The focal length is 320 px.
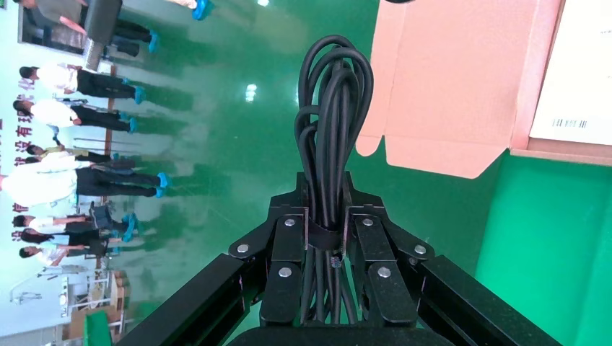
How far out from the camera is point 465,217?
444mm

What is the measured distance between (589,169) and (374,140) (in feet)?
0.930

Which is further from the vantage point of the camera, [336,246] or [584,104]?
[584,104]

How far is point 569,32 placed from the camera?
1.167 feet

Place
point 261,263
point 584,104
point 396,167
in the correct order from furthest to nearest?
point 396,167 > point 584,104 > point 261,263

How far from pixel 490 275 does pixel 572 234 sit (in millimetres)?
109

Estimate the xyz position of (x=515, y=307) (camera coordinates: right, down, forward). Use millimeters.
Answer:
(266, 167, 396)

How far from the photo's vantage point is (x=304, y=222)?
0.425 ft

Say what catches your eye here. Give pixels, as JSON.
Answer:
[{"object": "black data cable", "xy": [333, 101]}]

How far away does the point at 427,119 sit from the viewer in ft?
1.517

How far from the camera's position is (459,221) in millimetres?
451

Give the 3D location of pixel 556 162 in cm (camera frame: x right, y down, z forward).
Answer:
(29.3, -1.7, 36.6)

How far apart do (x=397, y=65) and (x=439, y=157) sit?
17.7 centimetres

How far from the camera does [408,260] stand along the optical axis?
10.7 cm

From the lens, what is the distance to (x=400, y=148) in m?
0.490

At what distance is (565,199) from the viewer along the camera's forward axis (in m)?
0.360

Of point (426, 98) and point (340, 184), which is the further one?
point (426, 98)

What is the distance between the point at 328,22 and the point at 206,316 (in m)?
0.703
